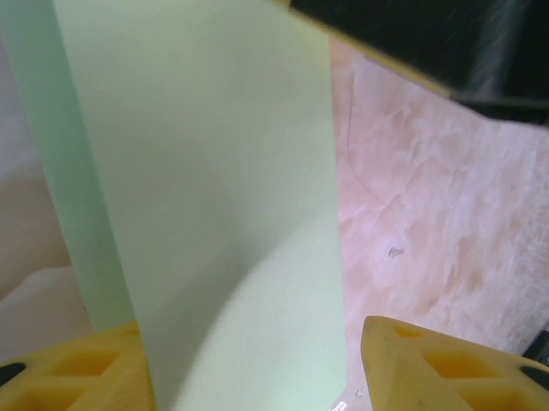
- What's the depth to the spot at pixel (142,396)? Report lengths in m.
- Its depth is about 0.069 meters.
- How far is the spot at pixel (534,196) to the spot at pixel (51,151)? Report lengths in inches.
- It's about 14.1 inches.
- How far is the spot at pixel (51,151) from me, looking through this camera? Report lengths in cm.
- About 7.8 centimeters from the camera.
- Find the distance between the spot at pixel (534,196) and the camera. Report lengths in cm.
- Looks like 29.5 centimeters.
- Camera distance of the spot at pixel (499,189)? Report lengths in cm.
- The spot at pixel (499,189) sits about 24.4 centimeters away.
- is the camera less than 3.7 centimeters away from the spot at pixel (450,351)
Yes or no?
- No.
